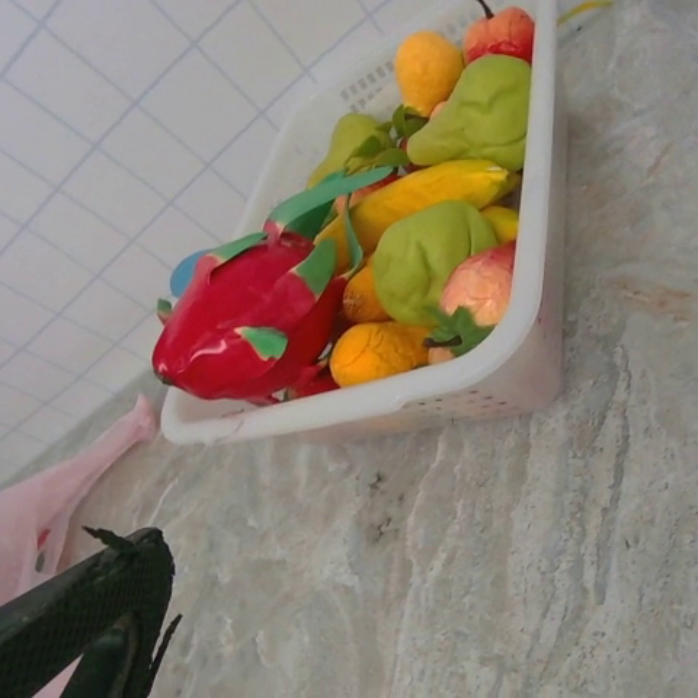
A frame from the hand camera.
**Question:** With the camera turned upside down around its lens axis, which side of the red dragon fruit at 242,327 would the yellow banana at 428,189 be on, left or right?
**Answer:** Left

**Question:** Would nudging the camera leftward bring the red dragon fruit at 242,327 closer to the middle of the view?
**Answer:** Yes

